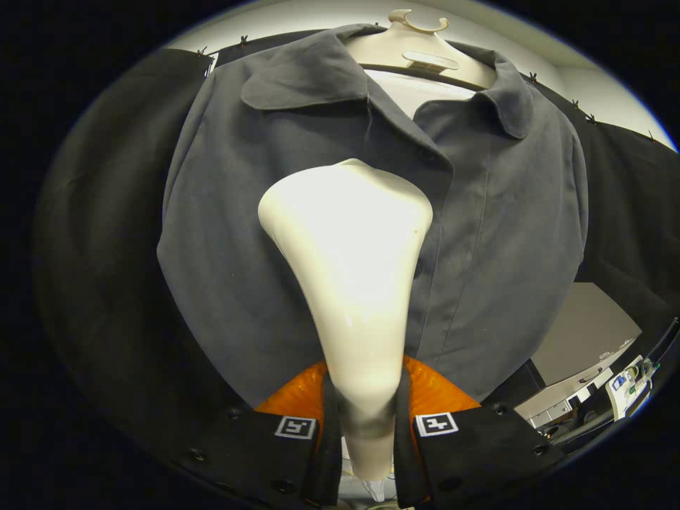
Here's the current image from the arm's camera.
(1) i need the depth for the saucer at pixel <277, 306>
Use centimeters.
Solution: not in this picture
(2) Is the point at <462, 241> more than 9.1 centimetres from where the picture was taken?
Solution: yes
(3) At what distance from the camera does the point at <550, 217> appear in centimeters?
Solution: roughly 16 centimetres
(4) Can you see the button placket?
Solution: yes
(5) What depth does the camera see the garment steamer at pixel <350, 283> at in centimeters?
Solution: roughly 10 centimetres
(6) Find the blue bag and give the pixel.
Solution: not in this picture
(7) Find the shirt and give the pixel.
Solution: <493, 227>
